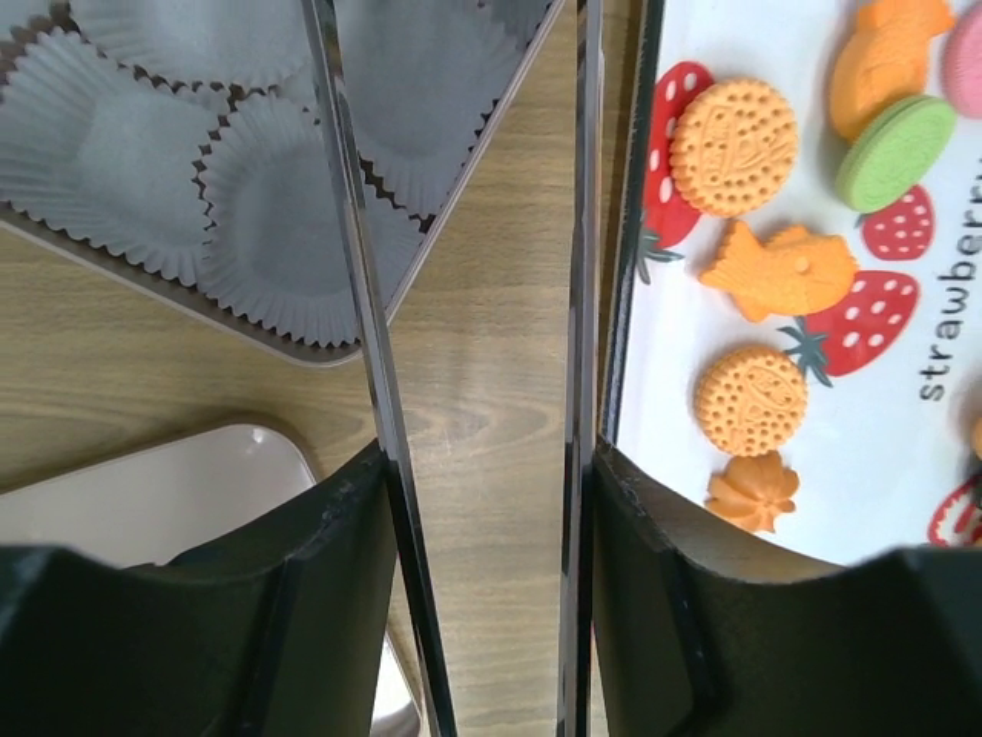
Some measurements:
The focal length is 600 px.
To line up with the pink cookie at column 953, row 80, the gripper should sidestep right.
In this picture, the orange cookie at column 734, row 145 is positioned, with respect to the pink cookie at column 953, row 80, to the left.
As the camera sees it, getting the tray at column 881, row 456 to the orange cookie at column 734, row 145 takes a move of 4 inches left, 5 inches up and 3 inches back.
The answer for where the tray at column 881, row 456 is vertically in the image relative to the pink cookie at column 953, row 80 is down.
